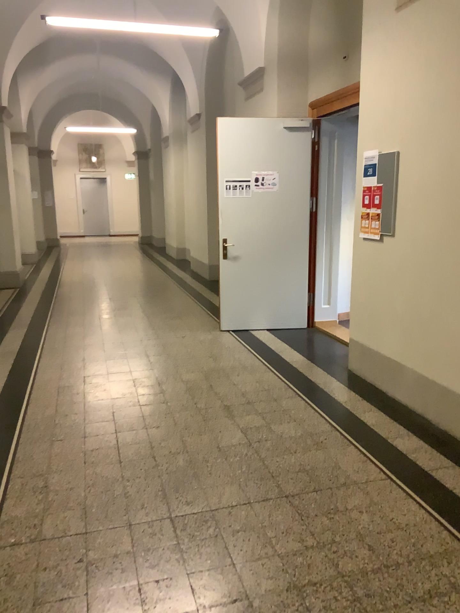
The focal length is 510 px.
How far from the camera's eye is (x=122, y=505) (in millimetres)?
2574

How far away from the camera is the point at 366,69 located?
396 centimetres

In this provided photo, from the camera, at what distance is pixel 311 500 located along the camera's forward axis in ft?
8.54

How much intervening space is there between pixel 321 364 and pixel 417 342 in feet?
3.91

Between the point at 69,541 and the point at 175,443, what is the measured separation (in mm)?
1015

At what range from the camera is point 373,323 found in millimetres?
4121

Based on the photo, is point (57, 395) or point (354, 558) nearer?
point (354, 558)

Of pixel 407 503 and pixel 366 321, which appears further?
pixel 366 321

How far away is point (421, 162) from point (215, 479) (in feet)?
7.92

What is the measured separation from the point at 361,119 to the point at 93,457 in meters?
3.16

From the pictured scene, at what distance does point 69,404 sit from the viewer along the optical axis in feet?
12.5

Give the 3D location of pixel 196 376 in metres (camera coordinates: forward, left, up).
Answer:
(4.43, 0.28, -0.66)

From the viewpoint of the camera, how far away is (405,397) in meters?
3.78

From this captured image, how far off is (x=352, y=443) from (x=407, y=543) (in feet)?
3.13

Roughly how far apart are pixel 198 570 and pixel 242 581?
0.63 ft

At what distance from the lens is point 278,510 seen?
2529 millimetres

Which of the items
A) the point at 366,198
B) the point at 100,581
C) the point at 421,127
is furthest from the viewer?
the point at 366,198

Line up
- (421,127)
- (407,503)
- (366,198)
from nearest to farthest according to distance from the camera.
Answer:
(407,503), (421,127), (366,198)

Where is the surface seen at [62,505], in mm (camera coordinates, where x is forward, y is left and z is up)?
(2570, 841, -1037)

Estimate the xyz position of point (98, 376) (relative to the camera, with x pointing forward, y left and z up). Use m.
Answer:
(4.41, 1.13, -0.66)

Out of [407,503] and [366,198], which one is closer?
[407,503]

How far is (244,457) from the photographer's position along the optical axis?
3.05 m

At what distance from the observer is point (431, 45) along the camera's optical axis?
3.23 m
